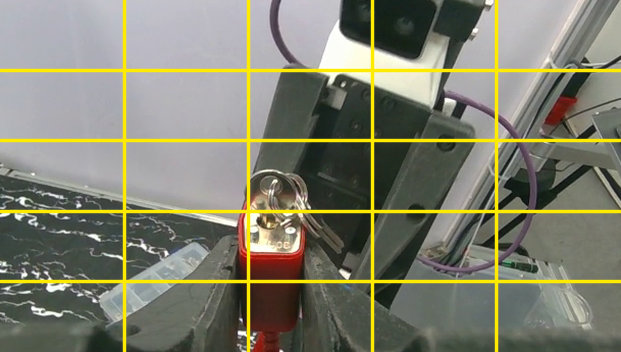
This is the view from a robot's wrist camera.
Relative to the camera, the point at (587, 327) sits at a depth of 0.904 metres.
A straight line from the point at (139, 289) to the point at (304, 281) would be 0.667 metres long.
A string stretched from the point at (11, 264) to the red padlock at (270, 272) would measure 0.800 metres.
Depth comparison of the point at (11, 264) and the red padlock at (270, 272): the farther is the point at (11, 264).
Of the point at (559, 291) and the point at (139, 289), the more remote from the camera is the point at (559, 291).
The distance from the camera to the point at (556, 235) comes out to 2.497 metres.
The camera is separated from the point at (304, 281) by 0.118 metres.
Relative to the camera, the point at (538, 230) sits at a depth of 2.501 metres.
